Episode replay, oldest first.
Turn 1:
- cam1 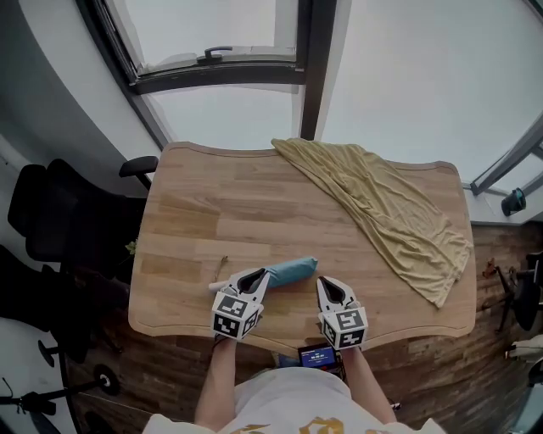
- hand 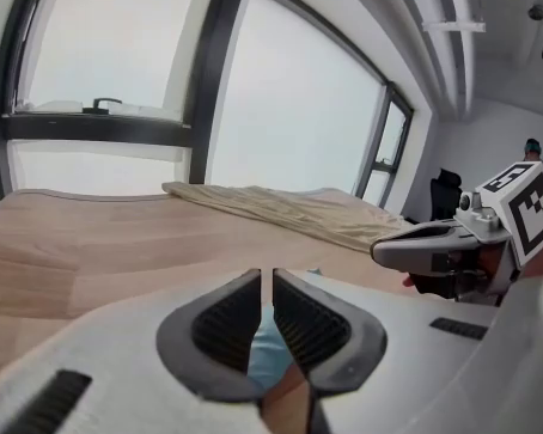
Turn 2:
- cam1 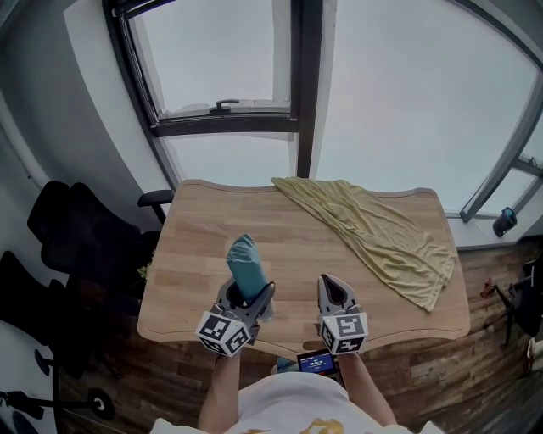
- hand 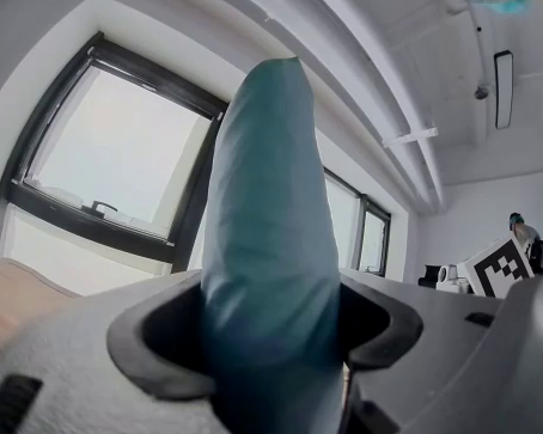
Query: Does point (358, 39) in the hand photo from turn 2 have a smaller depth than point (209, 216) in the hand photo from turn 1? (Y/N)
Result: N.
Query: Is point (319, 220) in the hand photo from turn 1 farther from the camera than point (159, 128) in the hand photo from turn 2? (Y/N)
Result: N.
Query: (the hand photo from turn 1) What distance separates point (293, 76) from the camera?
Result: 87.1 cm.
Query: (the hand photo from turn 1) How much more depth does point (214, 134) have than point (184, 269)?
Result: 52.0 cm.
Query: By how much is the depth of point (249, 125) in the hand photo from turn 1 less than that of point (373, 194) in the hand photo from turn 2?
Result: 98.0 cm.
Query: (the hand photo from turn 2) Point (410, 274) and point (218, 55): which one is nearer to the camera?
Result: Point (218, 55).
